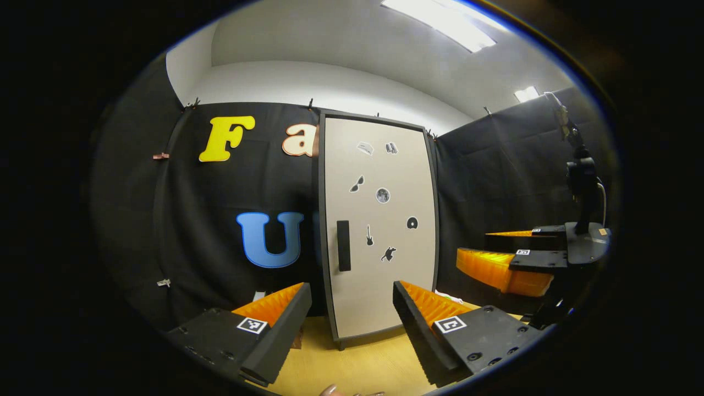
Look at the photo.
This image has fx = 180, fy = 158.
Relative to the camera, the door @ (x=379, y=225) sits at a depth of 0.489 m.
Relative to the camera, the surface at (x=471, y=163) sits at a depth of 1.023 m.
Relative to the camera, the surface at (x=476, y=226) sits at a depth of 0.987 m.
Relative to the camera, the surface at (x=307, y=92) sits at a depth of 0.982 m.
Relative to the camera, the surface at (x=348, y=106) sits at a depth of 1.138 m.
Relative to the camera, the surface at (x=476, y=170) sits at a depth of 0.987 m.
